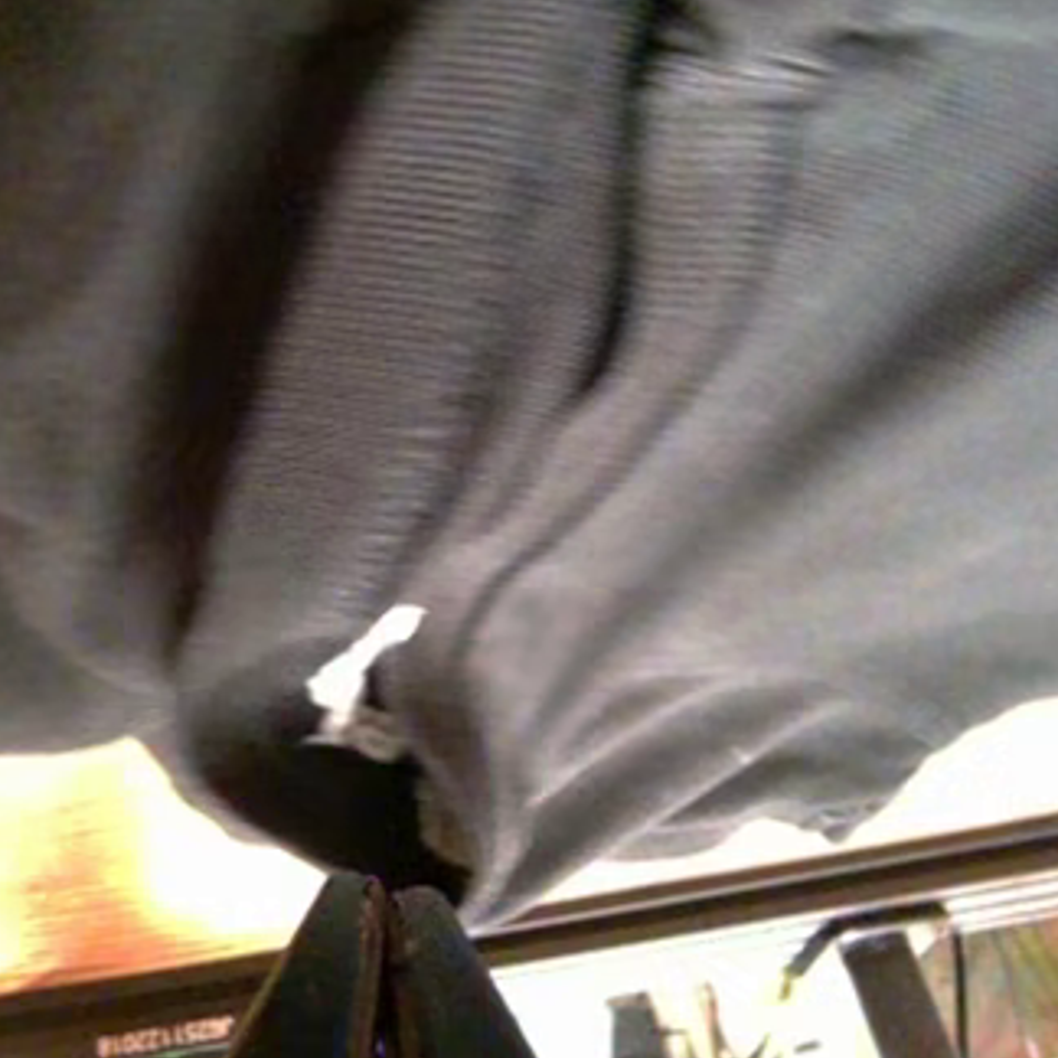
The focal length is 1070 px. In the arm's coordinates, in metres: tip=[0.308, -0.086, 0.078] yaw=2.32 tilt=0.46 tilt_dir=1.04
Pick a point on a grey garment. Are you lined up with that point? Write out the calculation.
Grey garment: pixel (419, 217)
Spot straight below the gripper: (301, 310)
Offset right in the picture ≈ 0.012 m
Offset up in the picture ≈ 0.031 m
Picture right, in the arm's axes = (cos(yaw), sin(yaw)) = (cos(2.32), sin(2.32)) = (-0.681, 0.732)
Picture up, in the arm's axes = (-sin(yaw), cos(yaw)) = (-0.732, -0.681)
Move = offset right · picture right + offset up · picture up = 0.012 · (-0.681, 0.732) + 0.031 · (-0.732, -0.681) = (-0.031, -0.012) m
Goal = tip + move = (0.308, -0.086) + (-0.031, -0.012) = (0.277, -0.098) m
Distance to move = √((-0.031)² + (-0.012)²) = 0.033 m
Lined up (within 0.02 m)? 0.033 ≥ 0.02, so no
